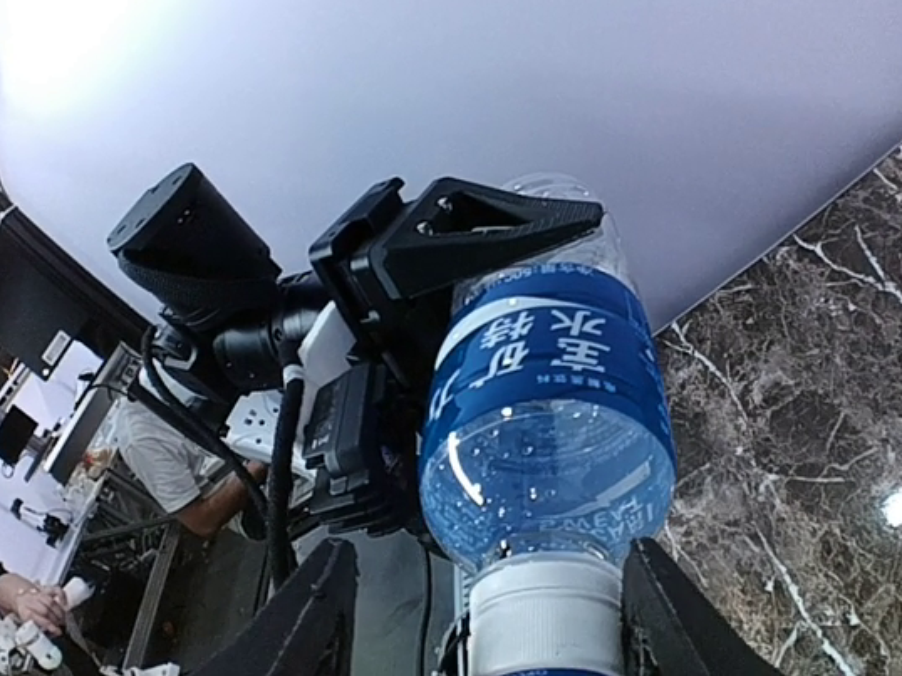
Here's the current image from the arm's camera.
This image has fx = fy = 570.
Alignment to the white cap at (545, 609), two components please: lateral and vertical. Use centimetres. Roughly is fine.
right 1 cm, down 1 cm
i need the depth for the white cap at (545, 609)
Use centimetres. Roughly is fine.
9 cm
